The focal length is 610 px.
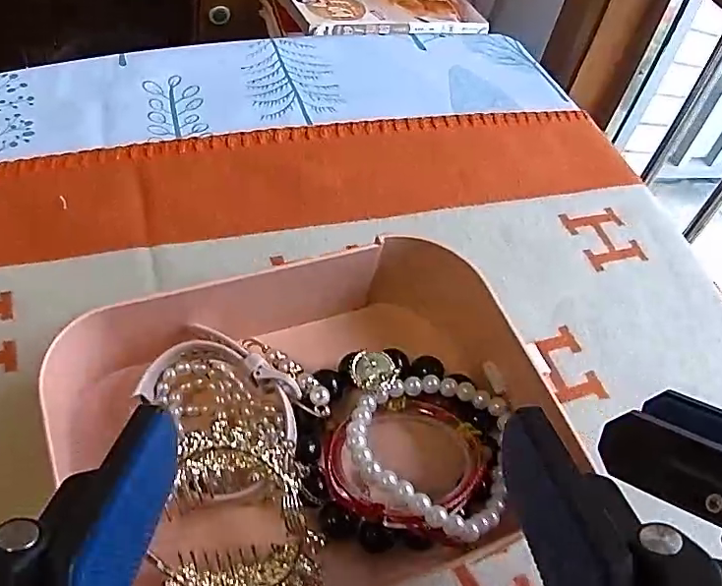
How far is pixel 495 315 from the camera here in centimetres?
24.1

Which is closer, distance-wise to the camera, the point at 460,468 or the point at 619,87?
the point at 460,468

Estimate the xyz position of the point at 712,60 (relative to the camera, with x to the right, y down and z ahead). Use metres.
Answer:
(0.468, -0.298, 0.656)

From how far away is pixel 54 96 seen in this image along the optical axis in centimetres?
34.4

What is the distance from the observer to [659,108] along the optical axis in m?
0.912

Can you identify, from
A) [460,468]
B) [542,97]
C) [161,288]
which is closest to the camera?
[460,468]

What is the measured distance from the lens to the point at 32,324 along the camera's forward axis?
248mm

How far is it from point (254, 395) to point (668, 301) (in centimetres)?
24.9

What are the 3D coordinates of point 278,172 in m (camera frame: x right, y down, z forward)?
(-0.046, -0.067, 0.330)

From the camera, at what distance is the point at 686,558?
0.229 ft

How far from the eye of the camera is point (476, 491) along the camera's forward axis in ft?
0.718

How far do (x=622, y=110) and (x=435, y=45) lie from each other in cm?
56.2

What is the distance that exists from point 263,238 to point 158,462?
20.5cm

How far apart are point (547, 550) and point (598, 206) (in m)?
0.314

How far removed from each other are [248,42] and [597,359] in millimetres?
319

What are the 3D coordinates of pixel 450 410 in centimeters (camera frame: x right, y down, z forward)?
(3.7, 4.9, 24.7)

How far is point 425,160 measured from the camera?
35.8 cm

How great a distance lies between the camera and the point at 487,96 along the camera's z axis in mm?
418

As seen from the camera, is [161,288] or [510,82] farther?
[510,82]

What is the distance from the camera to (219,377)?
0.226 metres

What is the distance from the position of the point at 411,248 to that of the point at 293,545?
0.426 ft

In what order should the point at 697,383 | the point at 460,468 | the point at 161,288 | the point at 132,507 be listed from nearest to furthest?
the point at 132,507 → the point at 460,468 → the point at 161,288 → the point at 697,383

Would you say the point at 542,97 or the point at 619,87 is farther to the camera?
the point at 619,87
